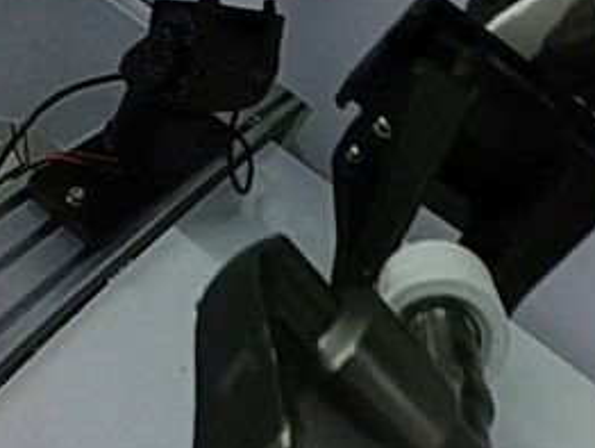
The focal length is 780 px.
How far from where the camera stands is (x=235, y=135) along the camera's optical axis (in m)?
0.659

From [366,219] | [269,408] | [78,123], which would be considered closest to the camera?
[269,408]

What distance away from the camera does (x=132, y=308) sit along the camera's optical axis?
502mm

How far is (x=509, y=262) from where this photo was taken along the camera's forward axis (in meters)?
0.238

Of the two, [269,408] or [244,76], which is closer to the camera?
[269,408]

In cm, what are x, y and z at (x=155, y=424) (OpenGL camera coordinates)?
(-8.5, -11.5, -44.6)

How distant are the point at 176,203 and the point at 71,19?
0.231 metres

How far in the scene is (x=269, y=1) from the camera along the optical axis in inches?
19.74

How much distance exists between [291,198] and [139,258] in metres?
0.177

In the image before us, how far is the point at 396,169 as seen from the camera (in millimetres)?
233

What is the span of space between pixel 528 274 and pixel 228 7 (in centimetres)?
30.9

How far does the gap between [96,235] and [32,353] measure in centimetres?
9.5

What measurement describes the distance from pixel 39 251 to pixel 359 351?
0.402 metres

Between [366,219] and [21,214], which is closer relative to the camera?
[366,219]

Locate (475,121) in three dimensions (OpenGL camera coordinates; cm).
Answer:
(5.6, 3.3, -24.1)

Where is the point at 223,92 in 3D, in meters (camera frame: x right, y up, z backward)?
(-0.049, 0.085, -0.505)

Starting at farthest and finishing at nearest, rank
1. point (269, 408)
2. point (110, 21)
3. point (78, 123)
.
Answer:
point (110, 21) → point (78, 123) → point (269, 408)

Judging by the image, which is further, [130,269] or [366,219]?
[130,269]

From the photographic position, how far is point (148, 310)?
0.507m

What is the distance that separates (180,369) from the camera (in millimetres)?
485

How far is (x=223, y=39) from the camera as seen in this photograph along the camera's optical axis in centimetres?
48.5

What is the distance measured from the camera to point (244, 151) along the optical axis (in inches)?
26.08

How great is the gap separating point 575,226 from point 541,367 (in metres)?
0.465
